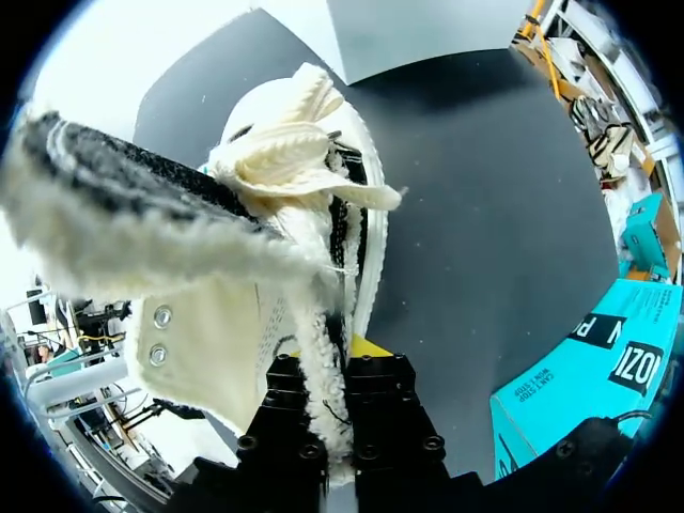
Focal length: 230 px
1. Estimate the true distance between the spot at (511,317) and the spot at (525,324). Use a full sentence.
A straight line from the spot at (511,317) to the spot at (525,324) would be 2.4 cm long.
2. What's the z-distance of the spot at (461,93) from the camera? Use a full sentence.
The spot at (461,93) sits 17.9 cm from the camera.
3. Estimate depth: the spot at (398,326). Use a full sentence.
In this image, the depth of the spot at (398,326) is roughly 19.0 cm.
